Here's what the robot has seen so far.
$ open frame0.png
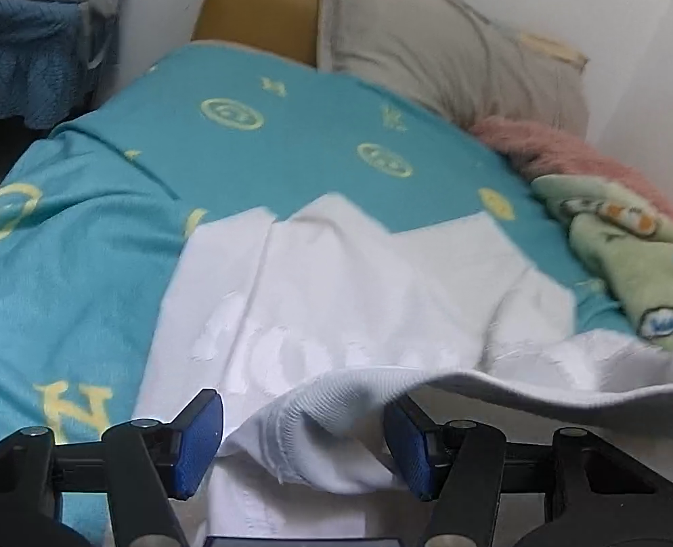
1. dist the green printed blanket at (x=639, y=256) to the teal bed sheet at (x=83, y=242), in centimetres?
~67.7 cm
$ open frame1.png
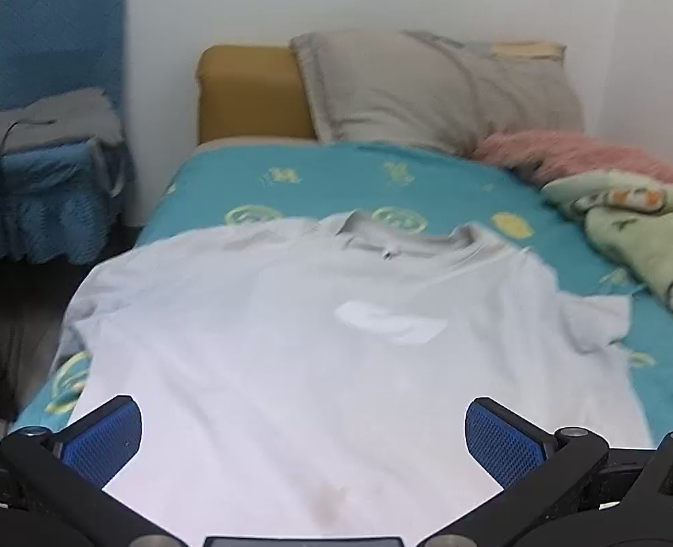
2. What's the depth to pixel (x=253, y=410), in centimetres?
~33.8 cm
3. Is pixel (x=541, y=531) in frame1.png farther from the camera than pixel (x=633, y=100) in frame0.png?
nope
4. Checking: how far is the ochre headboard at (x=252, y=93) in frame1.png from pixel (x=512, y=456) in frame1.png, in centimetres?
~104.5 cm
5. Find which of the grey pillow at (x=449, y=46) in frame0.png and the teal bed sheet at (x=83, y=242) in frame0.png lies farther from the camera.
the grey pillow
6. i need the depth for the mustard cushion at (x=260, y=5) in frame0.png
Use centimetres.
~91.3 cm
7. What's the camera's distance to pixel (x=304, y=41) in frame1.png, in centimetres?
~103.1 cm
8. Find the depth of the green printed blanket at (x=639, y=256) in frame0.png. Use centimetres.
~62.4 cm
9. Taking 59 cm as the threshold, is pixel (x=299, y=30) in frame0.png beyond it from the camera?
yep
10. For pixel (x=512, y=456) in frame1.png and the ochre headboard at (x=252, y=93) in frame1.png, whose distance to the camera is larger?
the ochre headboard at (x=252, y=93) in frame1.png
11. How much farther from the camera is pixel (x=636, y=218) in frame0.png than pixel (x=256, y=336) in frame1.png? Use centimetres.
26.3 cm
